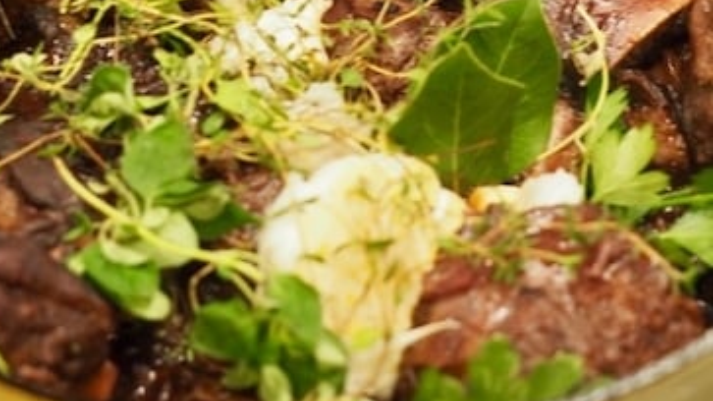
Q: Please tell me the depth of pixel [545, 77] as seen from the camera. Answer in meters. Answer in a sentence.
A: From the lens, pixel [545, 77] is about 0.739 meters away.
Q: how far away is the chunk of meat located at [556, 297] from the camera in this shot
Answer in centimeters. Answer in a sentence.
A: The z-distance from the camera to the chunk of meat located at [556, 297] is 68.0 centimeters.
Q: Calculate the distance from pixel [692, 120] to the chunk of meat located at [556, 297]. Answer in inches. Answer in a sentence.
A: The Euclidean distance from pixel [692, 120] to the chunk of meat located at [556, 297] measures 5.0 inches.
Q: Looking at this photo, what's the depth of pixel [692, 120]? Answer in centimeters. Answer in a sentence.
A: The depth of pixel [692, 120] is 78.6 centimeters.
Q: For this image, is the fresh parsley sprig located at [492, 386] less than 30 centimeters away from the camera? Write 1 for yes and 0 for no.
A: 0
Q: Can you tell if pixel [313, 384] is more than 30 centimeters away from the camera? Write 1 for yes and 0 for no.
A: 1
